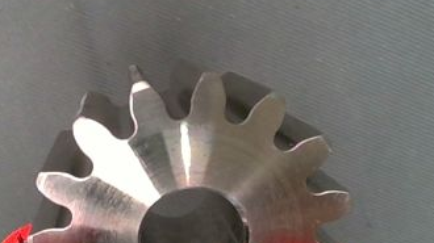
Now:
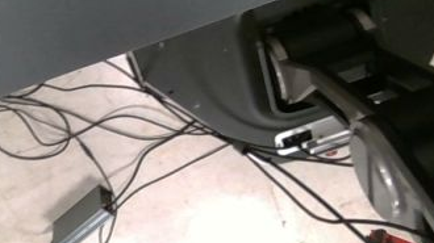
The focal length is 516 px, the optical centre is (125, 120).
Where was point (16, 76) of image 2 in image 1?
out of view
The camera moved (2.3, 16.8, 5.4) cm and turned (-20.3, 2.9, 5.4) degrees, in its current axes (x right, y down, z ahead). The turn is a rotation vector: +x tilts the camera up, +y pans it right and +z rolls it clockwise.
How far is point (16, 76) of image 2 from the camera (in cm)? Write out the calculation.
Match in image 1: out of view, so can't triangulate
Depth ≈ 24.5 cm
